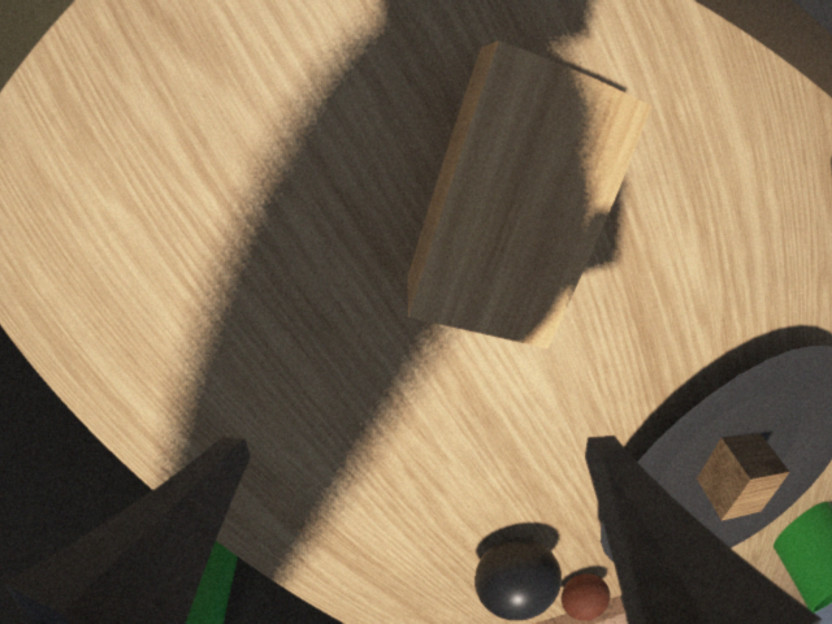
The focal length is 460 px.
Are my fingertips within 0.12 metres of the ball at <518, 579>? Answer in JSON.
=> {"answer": false}
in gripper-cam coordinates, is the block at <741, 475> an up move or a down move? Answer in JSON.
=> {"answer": "down"}
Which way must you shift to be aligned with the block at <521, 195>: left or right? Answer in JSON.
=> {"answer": "right"}
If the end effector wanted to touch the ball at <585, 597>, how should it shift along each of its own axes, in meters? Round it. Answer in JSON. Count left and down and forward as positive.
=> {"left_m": -0.11, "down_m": 0.23, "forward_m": 0.11}
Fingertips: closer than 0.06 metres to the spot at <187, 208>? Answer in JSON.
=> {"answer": false}
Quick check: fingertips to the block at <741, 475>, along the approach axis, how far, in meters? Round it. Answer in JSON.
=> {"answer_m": 0.09}
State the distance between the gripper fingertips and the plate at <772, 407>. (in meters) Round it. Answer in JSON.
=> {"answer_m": 0.26}
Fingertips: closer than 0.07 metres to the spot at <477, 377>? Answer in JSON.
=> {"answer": false}
